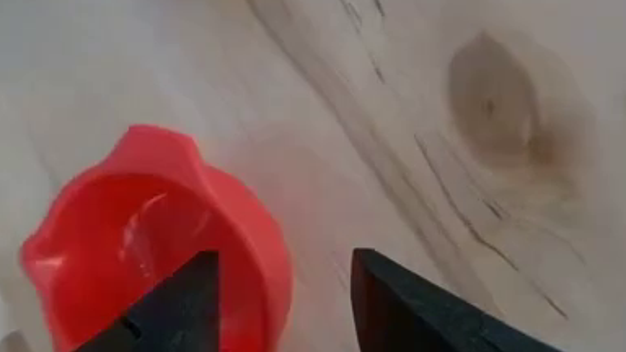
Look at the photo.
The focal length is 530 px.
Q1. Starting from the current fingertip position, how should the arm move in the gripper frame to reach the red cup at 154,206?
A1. Left by 3.1cm, up by 0.7cm, forward by 1.7cm

